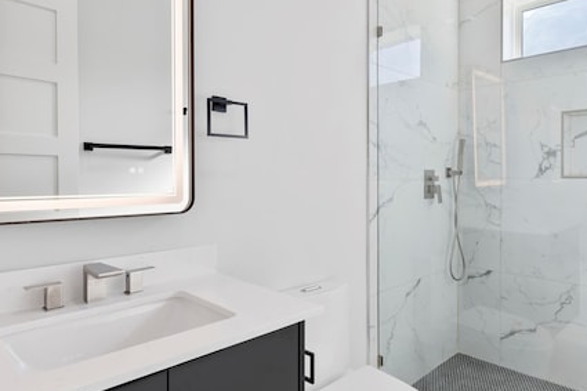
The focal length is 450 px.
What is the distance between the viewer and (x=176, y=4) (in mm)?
1381

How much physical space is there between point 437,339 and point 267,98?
151 cm

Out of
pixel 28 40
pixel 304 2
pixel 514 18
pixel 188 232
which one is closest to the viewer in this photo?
pixel 28 40

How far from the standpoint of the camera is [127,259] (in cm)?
132

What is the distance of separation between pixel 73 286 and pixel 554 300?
192 centimetres

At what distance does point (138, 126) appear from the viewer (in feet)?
4.40

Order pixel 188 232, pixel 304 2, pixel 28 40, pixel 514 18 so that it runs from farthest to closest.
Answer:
1. pixel 514 18
2. pixel 304 2
3. pixel 188 232
4. pixel 28 40

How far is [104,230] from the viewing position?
129 cm

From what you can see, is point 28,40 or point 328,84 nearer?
point 28,40

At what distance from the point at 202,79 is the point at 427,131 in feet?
3.97

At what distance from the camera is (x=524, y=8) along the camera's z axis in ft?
6.99

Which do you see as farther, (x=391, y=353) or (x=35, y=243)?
(x=391, y=353)

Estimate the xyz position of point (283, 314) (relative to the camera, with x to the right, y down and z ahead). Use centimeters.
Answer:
(-2, 28, 110)

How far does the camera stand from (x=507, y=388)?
2.09 meters

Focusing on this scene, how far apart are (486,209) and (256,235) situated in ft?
3.91

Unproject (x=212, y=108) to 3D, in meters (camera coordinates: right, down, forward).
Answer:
(-0.26, -0.28, 1.47)

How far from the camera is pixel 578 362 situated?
197 cm

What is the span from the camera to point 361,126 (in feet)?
6.77

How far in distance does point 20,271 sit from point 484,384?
6.54ft

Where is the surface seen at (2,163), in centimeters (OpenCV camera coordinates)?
(-69, -8, 112)

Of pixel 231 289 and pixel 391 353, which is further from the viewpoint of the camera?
pixel 391 353

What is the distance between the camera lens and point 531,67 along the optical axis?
6.43 ft

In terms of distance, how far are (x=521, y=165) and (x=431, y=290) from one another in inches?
30.2
